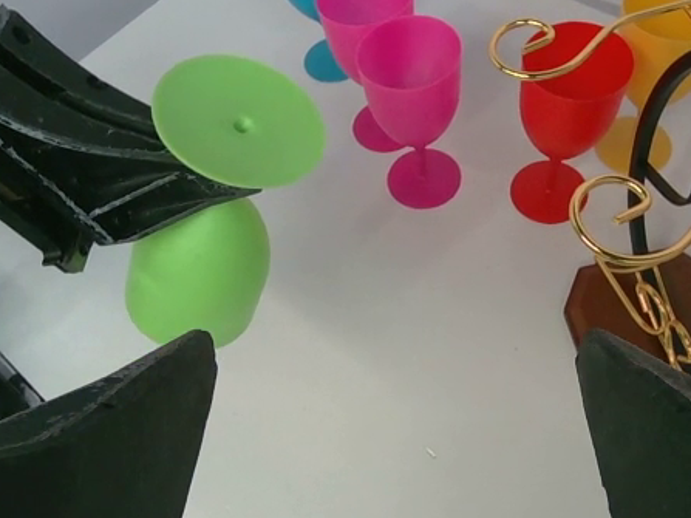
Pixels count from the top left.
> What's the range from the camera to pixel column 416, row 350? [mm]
521 millimeters
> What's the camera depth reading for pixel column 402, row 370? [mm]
515 millimeters
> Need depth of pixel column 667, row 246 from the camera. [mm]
524 millimeters
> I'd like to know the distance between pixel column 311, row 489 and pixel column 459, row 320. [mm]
187 millimeters
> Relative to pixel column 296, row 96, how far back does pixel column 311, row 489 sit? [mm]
192 millimeters
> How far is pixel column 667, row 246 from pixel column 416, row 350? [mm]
248 millimeters
